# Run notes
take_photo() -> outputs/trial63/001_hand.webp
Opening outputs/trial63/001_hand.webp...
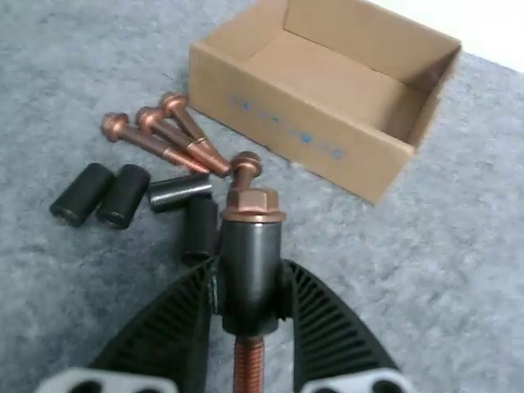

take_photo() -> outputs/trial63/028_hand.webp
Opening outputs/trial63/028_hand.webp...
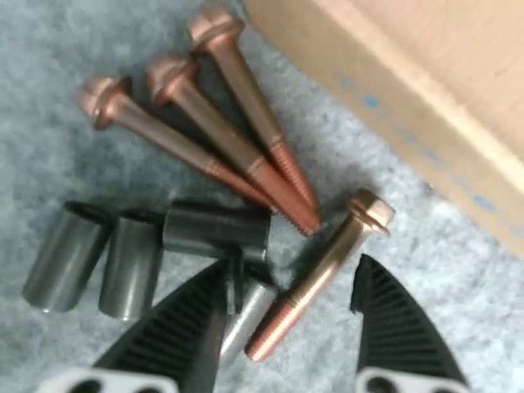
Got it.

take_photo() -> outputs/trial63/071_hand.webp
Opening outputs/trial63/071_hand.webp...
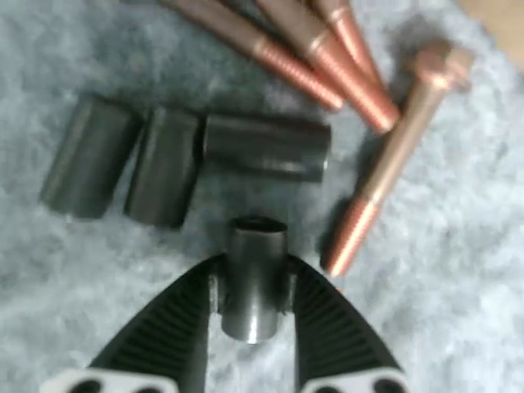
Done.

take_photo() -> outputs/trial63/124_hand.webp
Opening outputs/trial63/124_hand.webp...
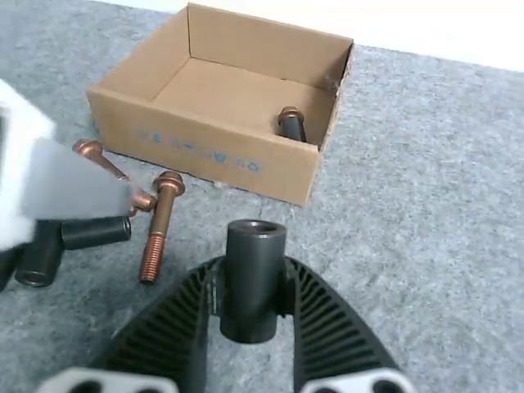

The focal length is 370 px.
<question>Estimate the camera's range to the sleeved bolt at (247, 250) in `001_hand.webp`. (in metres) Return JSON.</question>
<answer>{"value_m": 0.115}</answer>
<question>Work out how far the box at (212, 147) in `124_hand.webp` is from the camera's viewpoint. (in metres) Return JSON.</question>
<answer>{"value_m": 0.232}</answer>
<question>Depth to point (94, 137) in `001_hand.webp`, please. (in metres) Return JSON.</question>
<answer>{"value_m": 0.239}</answer>
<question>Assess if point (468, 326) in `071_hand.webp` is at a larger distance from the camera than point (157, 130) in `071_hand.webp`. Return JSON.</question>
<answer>{"value": true}</answer>
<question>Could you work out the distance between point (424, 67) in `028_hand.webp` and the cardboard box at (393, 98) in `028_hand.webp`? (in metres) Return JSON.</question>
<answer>{"value_m": 0.050}</answer>
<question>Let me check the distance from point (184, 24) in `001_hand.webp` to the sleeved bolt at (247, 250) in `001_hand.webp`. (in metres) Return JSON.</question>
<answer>{"value_m": 0.287}</answer>
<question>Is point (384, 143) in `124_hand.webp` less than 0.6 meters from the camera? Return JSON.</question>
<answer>{"value": true}</answer>
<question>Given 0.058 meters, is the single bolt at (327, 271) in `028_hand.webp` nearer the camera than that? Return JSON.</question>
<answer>{"value": false}</answer>
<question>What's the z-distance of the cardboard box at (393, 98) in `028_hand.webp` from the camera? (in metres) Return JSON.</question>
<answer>{"value_m": 0.091}</answer>
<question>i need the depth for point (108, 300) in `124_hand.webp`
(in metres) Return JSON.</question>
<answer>{"value_m": 0.197}</answer>
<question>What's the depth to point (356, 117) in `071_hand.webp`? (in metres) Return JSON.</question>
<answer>{"value_m": 0.112}</answer>
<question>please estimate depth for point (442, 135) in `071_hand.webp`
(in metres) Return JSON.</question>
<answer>{"value_m": 0.113}</answer>
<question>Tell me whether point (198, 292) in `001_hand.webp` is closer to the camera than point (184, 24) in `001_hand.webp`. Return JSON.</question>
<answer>{"value": true}</answer>
